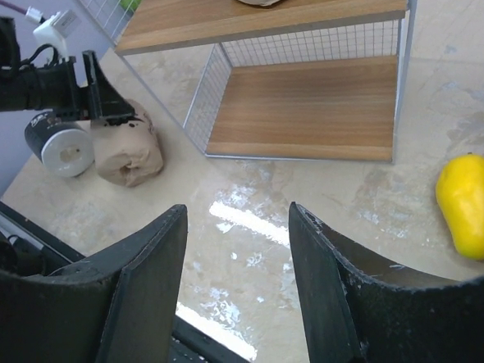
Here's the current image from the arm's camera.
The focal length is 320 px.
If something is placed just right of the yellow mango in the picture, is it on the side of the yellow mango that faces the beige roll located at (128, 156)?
no

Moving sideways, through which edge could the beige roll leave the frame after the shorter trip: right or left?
left

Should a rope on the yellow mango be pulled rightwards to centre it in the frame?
no

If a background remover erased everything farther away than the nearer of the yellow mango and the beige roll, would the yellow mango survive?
yes

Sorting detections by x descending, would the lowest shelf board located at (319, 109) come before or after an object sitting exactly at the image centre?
before

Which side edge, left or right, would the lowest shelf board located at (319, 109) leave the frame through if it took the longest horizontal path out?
left

